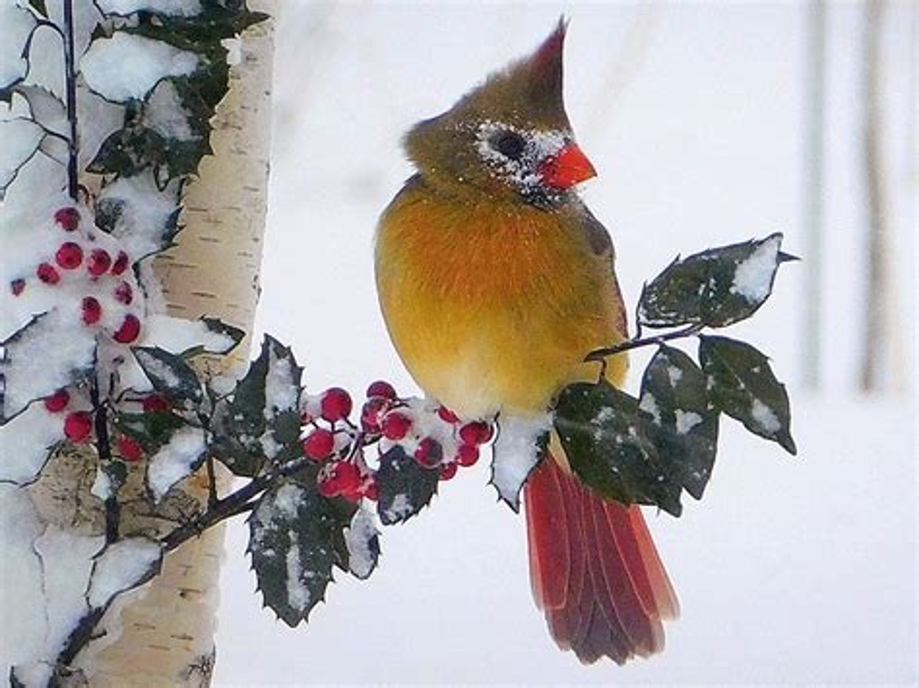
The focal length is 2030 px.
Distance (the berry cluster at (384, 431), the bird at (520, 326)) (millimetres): 52
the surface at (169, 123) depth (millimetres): 619
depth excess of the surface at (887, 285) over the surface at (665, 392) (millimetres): 128
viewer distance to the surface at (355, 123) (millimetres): 698
